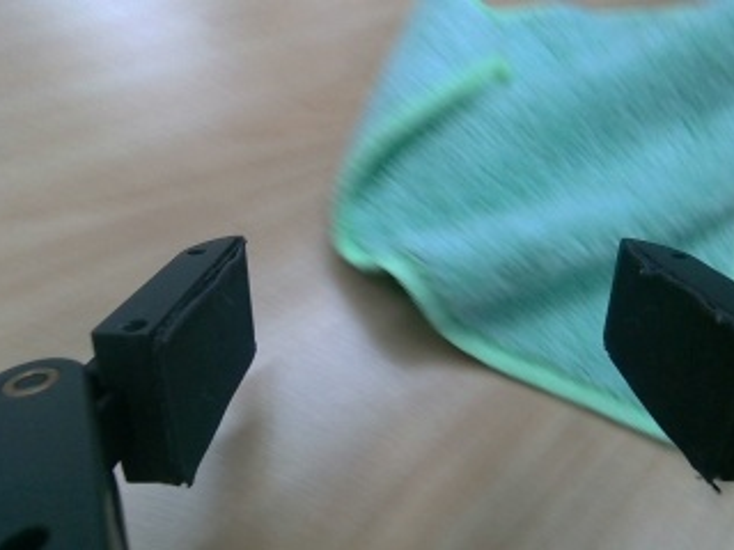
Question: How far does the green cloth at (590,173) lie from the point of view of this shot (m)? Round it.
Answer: Estimated at 0.16 m.

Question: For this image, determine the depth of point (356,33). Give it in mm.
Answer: About 197 mm.

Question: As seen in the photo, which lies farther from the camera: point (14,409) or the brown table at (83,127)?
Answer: The brown table at (83,127).

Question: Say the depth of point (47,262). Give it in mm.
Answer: I'd say 137 mm.

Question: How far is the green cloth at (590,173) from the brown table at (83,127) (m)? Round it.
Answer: They're about 0.16 m apart.

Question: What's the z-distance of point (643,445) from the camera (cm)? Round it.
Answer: Somewhere near 13 cm.

